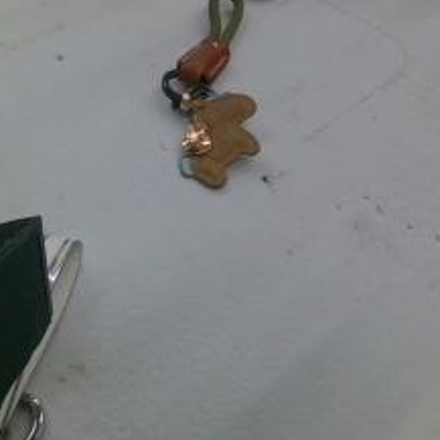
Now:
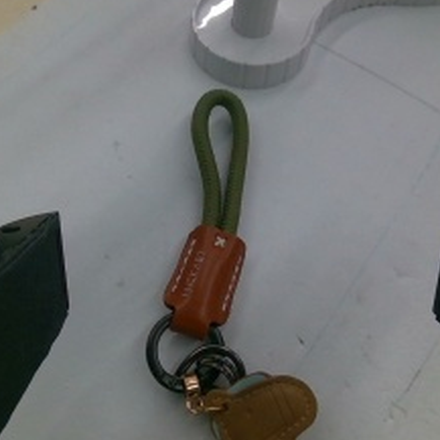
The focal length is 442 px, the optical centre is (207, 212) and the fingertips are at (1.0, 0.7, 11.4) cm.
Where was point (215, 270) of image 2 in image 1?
[210, 54]
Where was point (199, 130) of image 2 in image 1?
[212, 4]
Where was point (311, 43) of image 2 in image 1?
out of view
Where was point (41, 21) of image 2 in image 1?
out of view
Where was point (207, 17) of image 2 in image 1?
out of view
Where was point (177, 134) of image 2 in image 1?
[199, 10]
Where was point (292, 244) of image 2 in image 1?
[260, 64]
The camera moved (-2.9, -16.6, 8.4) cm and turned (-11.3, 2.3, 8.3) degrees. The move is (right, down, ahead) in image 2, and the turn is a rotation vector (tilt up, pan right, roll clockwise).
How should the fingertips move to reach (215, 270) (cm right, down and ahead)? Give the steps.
In image 1: (210, 54)
Lens distortion: small
With the camera's turn undone = (210, 54) rotated by (11.3, -2.3, -8.3) degrees = (160, -51)
Shift in y = -51 - 270 = -321 px
Pixels from centre = -51 - 212 = -263 px
Depth = (focal length · move down - pixels from centre · move ahead) / shift = (442 · (-16.6) - (-263) · 8.4) / (-321) = (-7337.2 - (-2209.2)) / (-321) = -5128 / (-321) = 16.0 cm
Right of the camera = (x - centre x) · depth / focal length = (215 - 207) · 16.0 / 442 = 0.3 cm
Down from the camera = (y - centre y) · depth / focal length = (270 - 212) · 16.0 / 442 = 2.1 cm
Offset = (right, down, depth) - fingertips = (0.3, 2.1, 16.0) - (1.0, 0.7, 11.4) = (-0.7, 1.4, 4.6) cm
Is that point where the fingertips would close? no
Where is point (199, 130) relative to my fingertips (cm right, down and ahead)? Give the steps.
In image 1: (212, 4)
Lens distortion: small
With the camera's turn undone = (212, 4) rotated by (11.3, -2.3, -8.3) degrees = (153, -112)
Shift in y = -112 - 130 = -242 px
Pixels from centre = -112 - 212 = -324 px
Depth = (focal length · move down - pixels from centre · move ahead) / shift = (442 · (-16.6) - (-324) · 8.4) / (-242) = (-7337.2 - (-2721.6)) / (-242) = -4615.6 / (-242) = 19.1 cm
Right of the camera = (x - centre x) · depth / focal length = (199 - 207) · 19.1 / 442 = -0.3 cm
Down from the camera = (y - centre y) · depth / focal length = (130 - 212) · 19.1 / 442 = -3.5 cm
Offset = (right, down, depth) - fingertips = (-0.3, -3.5, 19.1) - (1.0, 0.7, 11.4) = (-1.3, -4.2, 7.7) cm
Is that point where the fingertips would close? no
